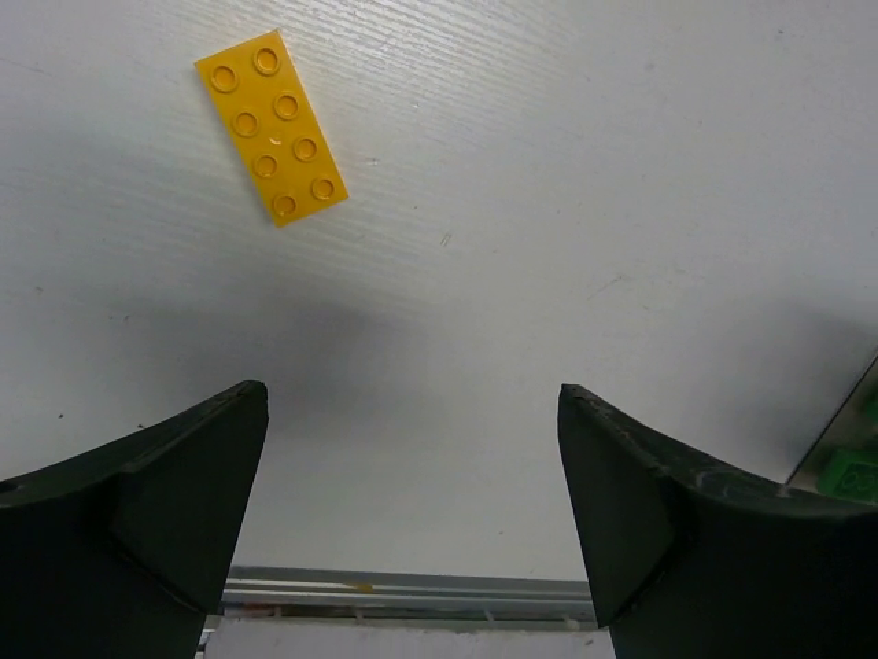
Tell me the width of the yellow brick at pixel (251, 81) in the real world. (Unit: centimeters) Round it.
3 centimeters
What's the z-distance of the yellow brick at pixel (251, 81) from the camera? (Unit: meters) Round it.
0.19 meters
